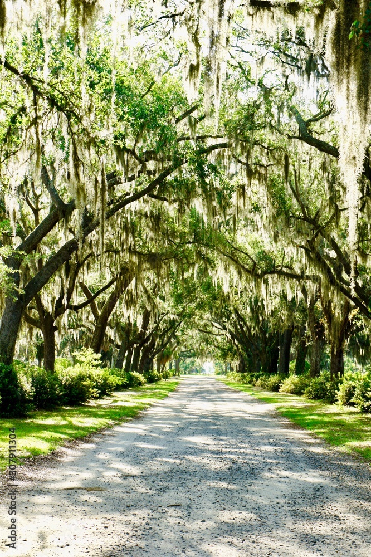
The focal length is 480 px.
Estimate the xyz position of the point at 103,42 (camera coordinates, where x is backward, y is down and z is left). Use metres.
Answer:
(-10.75, -5.26, 1.82)

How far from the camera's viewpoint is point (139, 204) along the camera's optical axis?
47.0ft

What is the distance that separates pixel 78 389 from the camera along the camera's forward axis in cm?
1461

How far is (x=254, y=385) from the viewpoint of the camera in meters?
32.2

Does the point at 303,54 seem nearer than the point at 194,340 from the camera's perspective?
Yes

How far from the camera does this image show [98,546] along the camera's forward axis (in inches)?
136

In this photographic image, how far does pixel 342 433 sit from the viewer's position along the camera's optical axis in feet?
31.0

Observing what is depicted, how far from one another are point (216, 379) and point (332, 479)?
222 ft

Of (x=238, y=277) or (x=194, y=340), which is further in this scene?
(x=194, y=340)

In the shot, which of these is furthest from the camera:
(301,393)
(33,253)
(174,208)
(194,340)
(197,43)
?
(194,340)

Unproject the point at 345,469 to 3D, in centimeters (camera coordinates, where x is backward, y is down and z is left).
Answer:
(-625, 247, -207)

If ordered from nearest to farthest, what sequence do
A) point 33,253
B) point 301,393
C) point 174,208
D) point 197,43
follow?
point 197,43 → point 33,253 → point 174,208 → point 301,393

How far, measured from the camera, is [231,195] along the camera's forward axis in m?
15.0

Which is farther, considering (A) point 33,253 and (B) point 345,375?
(B) point 345,375

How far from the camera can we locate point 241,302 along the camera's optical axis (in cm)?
2823

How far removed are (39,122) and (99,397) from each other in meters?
10.3

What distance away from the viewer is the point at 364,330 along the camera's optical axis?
21297 mm

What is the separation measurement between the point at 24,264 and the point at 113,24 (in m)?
8.03

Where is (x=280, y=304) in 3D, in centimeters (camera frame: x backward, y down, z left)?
(-2186, 117, -430)

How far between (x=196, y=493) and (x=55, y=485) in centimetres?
149

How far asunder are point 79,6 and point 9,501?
7138 mm

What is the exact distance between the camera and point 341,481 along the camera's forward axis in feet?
18.2

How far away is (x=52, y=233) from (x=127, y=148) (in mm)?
5384
